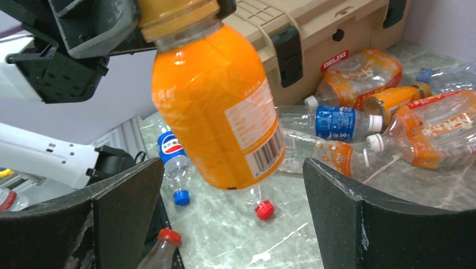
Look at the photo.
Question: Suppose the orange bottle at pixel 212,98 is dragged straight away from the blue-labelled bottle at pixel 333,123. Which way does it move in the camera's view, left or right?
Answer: left

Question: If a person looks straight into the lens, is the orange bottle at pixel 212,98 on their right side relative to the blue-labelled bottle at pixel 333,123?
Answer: yes

